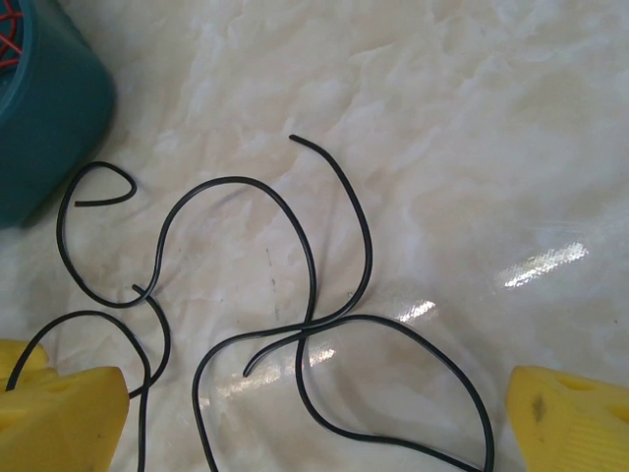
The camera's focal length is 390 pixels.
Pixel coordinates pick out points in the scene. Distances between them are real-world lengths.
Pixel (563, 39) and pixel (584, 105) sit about 3 cm from each other.
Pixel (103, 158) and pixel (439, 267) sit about 22 cm from each other.
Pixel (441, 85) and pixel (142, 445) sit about 25 cm from each other.
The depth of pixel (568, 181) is 16 cm.
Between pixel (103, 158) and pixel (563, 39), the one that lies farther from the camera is pixel (103, 158).
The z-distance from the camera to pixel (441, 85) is 18 cm.
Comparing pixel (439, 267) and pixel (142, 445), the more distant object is pixel (142, 445).
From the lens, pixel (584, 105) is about 16 cm away.
